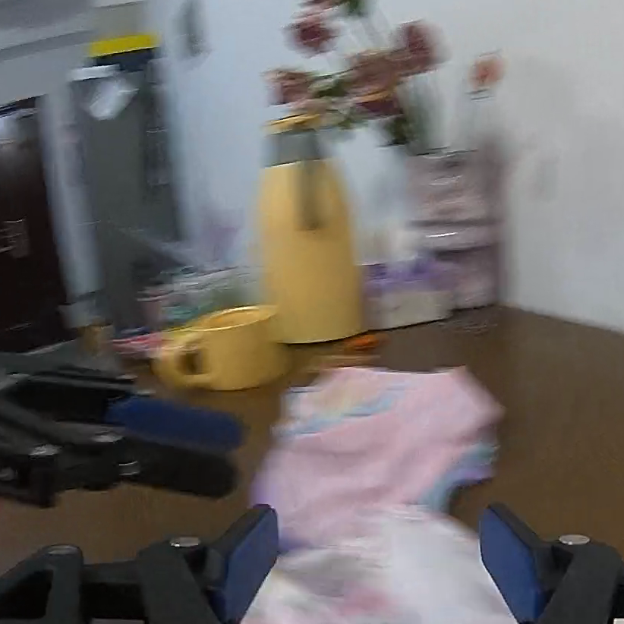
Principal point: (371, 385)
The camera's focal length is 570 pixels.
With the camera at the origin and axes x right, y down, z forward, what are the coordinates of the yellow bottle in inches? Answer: (-3.5, -5.3, 29.5)
